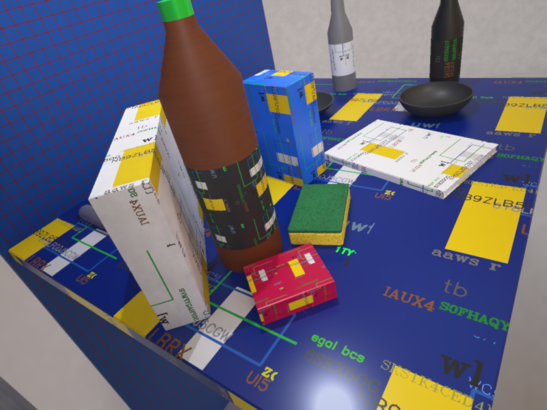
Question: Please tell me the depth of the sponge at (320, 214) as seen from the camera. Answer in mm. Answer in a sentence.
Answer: In camera coordinates, the sponge at (320, 214) has a depth of 498 mm.

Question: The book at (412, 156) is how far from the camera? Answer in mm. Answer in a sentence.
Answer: Measured from the camera, the book at (412, 156) is 598 mm away.

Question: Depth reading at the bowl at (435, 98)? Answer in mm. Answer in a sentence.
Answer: The bowl at (435, 98) has a depth from the camera of 773 mm.

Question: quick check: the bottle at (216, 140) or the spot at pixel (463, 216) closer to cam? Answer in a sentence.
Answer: Of the bottle at (216, 140) and the spot at pixel (463, 216), the lower depth value goes to the bottle at (216, 140).

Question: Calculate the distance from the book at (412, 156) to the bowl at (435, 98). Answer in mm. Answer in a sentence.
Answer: Measured point to point, the book at (412, 156) and the bowl at (435, 98) are 254 mm apart.

